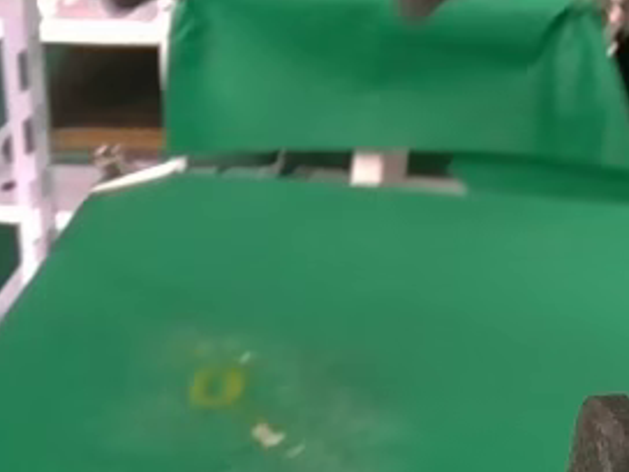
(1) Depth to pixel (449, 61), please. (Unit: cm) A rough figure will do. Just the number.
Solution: 136
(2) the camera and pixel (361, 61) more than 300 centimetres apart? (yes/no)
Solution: no
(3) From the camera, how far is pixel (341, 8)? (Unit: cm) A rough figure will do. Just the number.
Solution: 131
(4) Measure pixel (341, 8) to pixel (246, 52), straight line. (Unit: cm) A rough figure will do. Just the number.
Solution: 13
